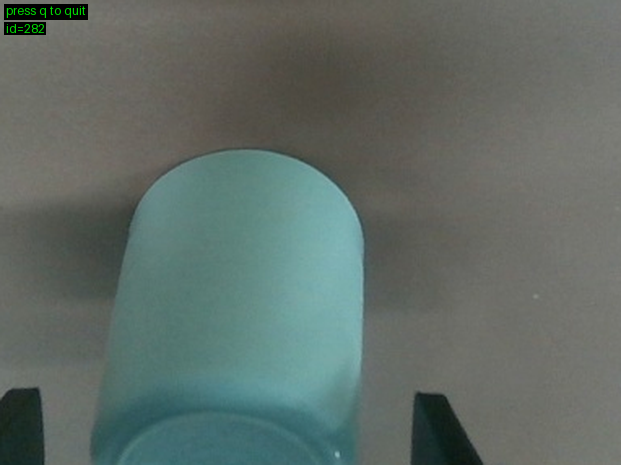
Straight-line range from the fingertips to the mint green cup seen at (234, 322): 5 centimetres.
